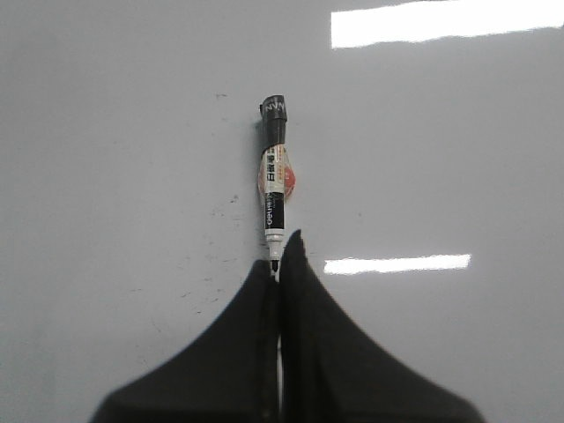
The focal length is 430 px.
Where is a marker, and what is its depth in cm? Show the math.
Pixel: (273, 107)
Edge pixels: (259, 183), (284, 184)
Size in the image = sqrt((284 - 259)^2 + (184 - 183)^2) = 25 px
Physical size: about 2.0 cm
Distance from the camera = focal length * physical size / size in the image = 430 * 2.0 / 25 = 34.4 cm
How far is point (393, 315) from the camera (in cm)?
32.4
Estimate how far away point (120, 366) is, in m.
0.322
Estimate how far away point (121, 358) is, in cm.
32.3
